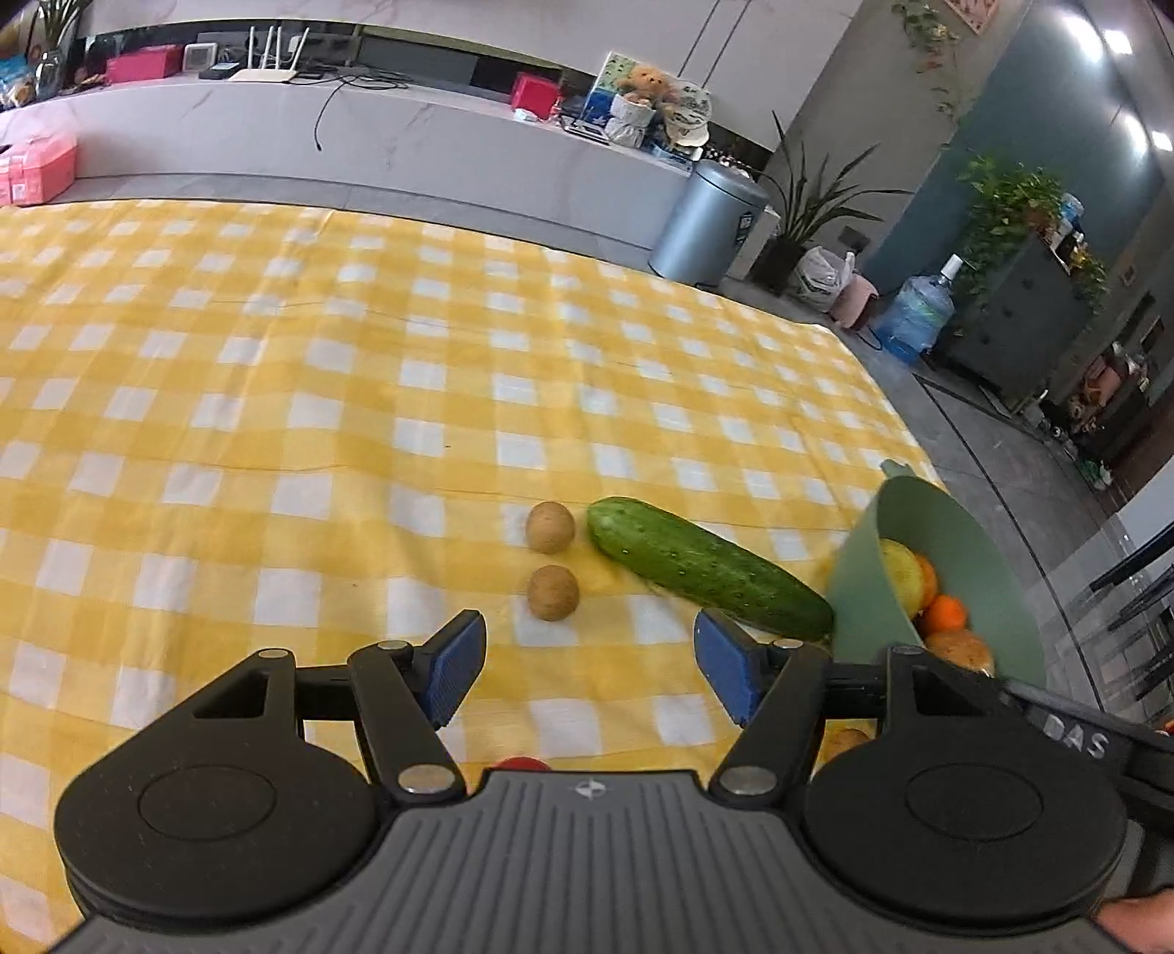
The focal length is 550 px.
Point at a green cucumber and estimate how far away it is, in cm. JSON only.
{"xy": [709, 566], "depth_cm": 27.9}
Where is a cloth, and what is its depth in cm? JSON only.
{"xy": [294, 382], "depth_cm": 28.5}
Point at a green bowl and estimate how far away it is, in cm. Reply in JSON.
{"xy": [866, 558], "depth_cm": 27.7}
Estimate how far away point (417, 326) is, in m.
0.369
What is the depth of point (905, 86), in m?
1.488
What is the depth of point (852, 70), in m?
1.450
